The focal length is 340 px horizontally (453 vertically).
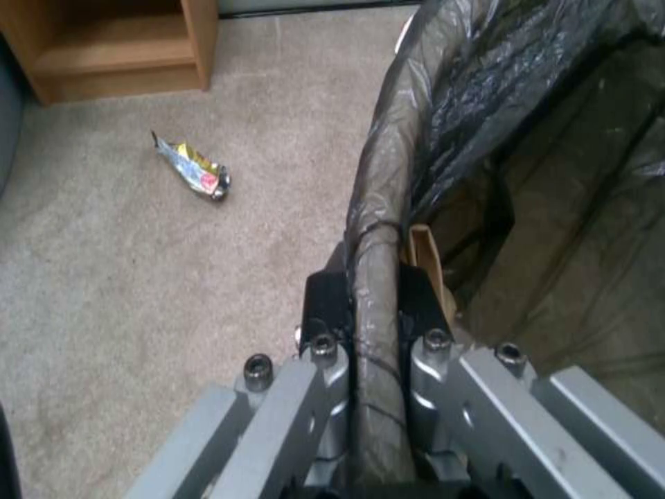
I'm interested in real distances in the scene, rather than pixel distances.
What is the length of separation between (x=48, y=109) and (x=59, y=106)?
0.82 inches

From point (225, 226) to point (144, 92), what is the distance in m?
0.456

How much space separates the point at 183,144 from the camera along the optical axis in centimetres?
67.8

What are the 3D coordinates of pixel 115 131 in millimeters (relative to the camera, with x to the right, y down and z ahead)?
(-500, -200, 777)

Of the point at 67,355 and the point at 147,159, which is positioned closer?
the point at 67,355

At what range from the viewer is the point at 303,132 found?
0.756m

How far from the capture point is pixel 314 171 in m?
0.689

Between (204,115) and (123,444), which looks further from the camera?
(204,115)

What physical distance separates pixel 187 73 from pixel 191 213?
36.3 centimetres

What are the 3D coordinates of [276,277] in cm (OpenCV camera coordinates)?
(-9.3, 3.6, 56.2)

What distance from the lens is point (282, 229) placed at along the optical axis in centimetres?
61.4

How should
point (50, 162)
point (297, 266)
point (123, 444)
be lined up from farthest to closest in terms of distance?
point (50, 162)
point (297, 266)
point (123, 444)

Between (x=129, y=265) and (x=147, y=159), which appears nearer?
(x=129, y=265)

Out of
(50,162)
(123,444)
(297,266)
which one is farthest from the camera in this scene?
(50,162)

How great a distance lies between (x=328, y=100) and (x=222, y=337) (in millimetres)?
497

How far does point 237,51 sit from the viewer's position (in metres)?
0.929

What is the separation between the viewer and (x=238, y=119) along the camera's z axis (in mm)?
783

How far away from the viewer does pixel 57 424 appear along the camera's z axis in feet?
1.498

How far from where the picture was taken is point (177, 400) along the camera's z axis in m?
0.470

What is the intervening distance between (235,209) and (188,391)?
26.6 cm

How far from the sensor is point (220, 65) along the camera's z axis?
0.897 m

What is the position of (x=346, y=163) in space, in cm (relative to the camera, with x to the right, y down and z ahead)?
(2.5, -13.0, 70.2)

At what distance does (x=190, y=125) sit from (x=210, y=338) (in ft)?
1.412
